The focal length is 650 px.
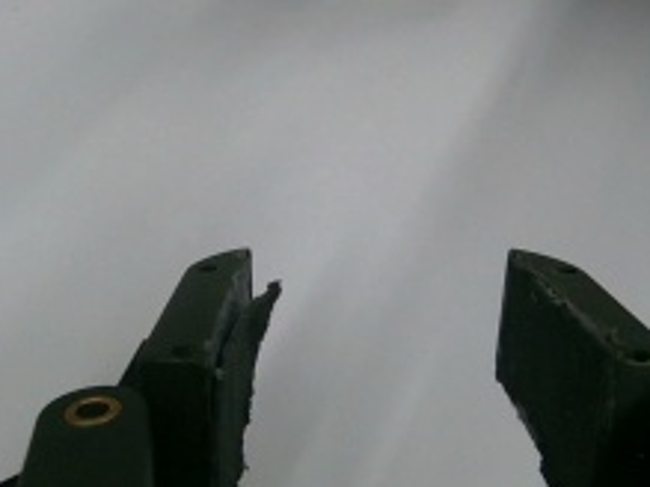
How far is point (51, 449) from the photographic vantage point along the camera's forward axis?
2.46 inches

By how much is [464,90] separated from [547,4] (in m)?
0.07

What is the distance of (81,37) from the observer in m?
0.26

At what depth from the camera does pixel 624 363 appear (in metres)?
0.07

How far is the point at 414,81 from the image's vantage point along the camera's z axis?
0.869 ft

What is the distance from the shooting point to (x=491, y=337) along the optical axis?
20.9cm

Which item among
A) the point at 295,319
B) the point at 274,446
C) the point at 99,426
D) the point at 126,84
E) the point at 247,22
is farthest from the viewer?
the point at 247,22

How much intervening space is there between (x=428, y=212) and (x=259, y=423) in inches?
3.79

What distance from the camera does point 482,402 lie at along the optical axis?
0.646 ft

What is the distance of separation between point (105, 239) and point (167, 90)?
0.07m

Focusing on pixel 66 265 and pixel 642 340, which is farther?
pixel 66 265

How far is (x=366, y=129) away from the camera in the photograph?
249 mm

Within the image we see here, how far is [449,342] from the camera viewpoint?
0.678 ft

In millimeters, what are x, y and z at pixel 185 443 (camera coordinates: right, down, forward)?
(-16, 23, 74)

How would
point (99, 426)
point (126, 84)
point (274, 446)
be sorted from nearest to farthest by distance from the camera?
1. point (99, 426)
2. point (274, 446)
3. point (126, 84)

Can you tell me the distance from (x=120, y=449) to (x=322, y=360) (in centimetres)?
13.8

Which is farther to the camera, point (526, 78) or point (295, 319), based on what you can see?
point (526, 78)

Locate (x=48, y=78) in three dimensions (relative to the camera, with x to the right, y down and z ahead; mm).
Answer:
(-105, -63, 246)

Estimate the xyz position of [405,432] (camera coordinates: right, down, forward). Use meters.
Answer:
(0.024, 0.056, 0.190)

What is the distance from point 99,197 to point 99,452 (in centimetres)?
17.2

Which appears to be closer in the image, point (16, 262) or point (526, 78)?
point (16, 262)

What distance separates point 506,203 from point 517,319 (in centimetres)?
15.0

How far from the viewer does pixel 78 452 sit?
62mm
